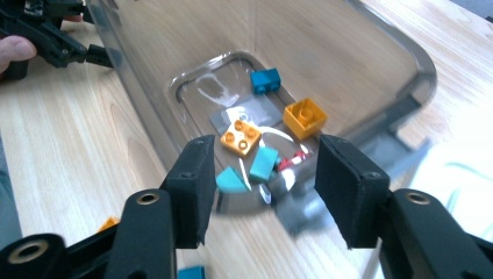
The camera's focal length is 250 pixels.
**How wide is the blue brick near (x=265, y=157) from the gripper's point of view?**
It measures about 2.0 centimetres.

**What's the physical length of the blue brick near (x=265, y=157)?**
Roughly 3.4 centimetres at its longest.

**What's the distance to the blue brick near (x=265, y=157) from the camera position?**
Close to 24.2 centimetres.

